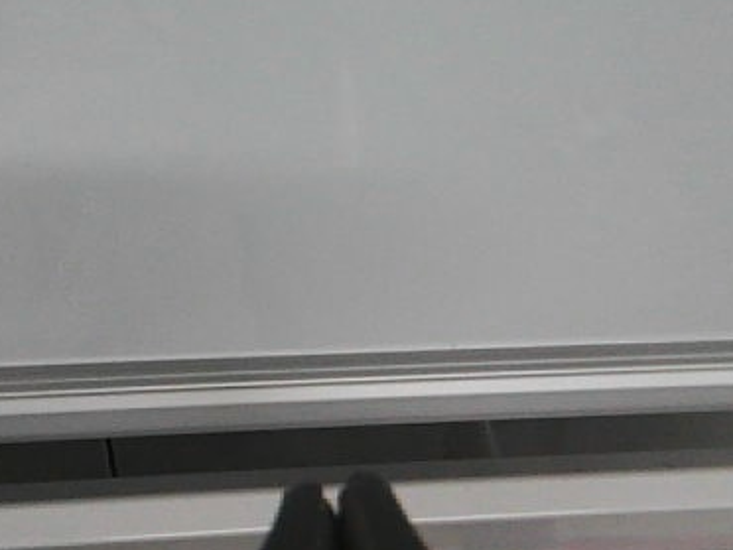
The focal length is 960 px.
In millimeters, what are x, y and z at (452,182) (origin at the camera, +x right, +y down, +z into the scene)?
(19, -21, 219)

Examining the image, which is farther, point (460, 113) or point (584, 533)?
point (584, 533)

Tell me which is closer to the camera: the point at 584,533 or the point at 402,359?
the point at 402,359

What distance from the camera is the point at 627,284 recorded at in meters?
0.234

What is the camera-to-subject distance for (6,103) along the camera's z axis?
197 mm

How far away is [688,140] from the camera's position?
225mm

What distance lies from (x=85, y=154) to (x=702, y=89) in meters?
0.138

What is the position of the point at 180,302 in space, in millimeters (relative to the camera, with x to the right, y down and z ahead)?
(-43, 6, 221)

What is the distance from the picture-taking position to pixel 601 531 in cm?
25.1

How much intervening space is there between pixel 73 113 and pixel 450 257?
0.293 feet

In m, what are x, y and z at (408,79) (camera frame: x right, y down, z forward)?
(0.009, -0.042, 0.208)

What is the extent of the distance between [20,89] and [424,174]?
0.087 meters

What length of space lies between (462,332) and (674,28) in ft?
0.274

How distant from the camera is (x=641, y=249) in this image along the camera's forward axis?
232 millimetres

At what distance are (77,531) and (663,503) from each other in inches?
5.88

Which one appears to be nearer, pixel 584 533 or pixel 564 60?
pixel 564 60

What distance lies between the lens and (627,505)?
248 mm

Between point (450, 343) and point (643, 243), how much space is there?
0.052 m

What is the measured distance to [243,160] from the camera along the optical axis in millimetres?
211

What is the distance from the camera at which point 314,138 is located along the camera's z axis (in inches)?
8.32

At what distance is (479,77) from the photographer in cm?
21.1
